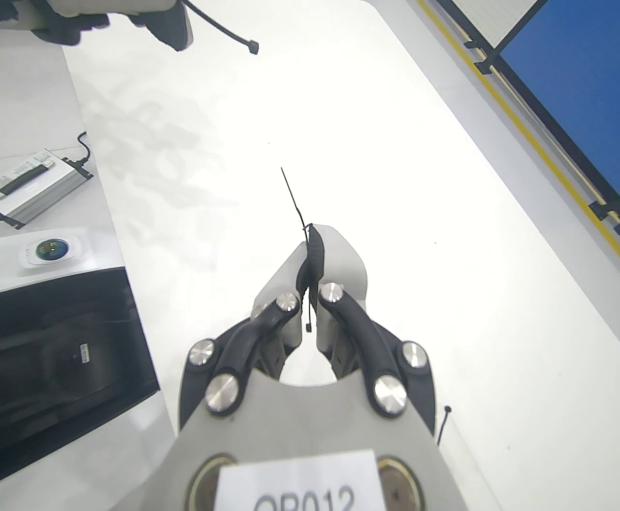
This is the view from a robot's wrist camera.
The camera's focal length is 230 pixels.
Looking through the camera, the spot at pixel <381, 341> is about 6.5 centimetres away.
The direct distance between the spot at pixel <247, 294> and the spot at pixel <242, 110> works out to 26.1 centimetres.
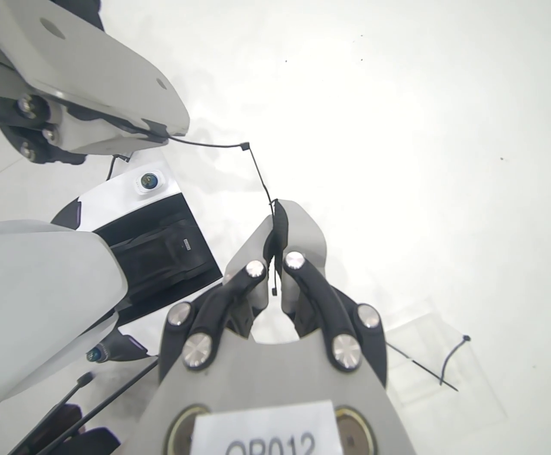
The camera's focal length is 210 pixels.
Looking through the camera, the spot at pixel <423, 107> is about 23.2 centimetres away.
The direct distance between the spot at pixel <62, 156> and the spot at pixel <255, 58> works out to 24.1 centimetres.
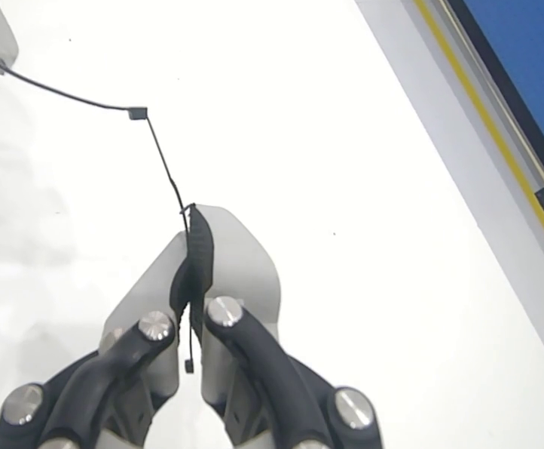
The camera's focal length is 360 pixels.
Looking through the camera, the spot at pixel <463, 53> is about 246.2 centimetres away.
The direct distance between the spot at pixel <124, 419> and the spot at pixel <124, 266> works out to 16.3 centimetres.
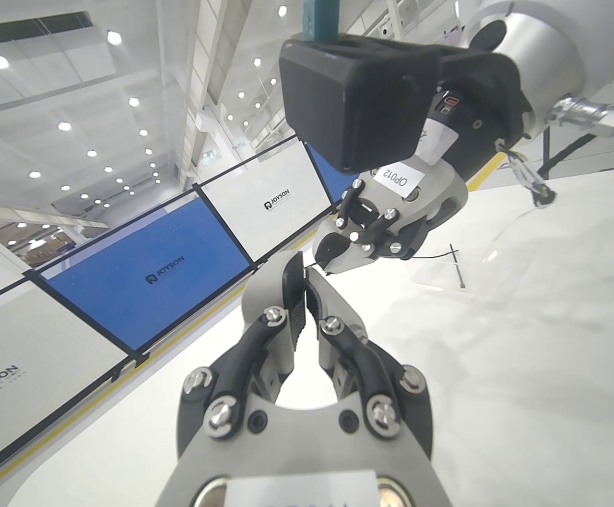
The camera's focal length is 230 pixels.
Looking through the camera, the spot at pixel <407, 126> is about 8.0 centimetres away.
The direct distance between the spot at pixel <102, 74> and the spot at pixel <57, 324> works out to 372.1 centimetres.
